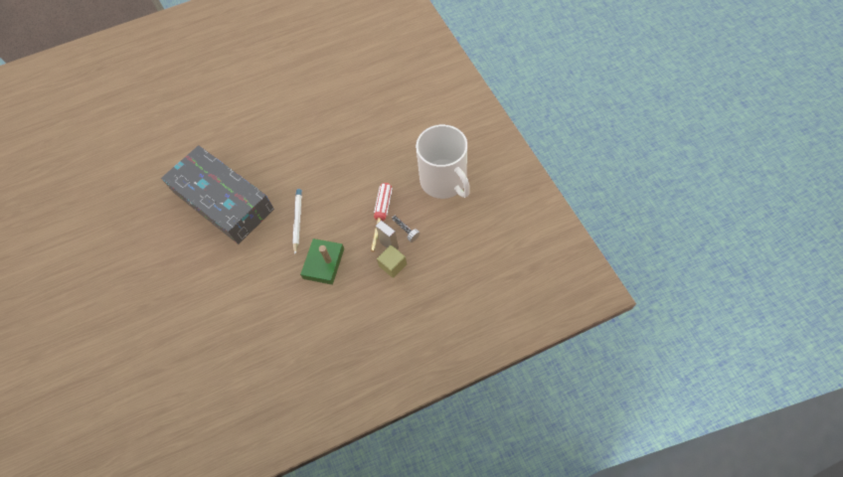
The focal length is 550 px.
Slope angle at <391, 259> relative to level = 1°
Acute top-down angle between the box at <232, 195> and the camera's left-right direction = 39°
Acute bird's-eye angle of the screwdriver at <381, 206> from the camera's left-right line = 81°
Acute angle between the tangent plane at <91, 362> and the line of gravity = 90°
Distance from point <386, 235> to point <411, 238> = 6 centimetres
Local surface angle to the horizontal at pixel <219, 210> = 0°
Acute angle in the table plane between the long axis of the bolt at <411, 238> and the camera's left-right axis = 47°
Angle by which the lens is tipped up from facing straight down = 27°
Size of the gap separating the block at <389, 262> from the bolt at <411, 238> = 3 centimetres
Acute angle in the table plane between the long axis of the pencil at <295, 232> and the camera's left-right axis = 87°
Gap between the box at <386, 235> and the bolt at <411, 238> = 2 centimetres
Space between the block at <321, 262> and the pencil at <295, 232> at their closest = 3 centimetres
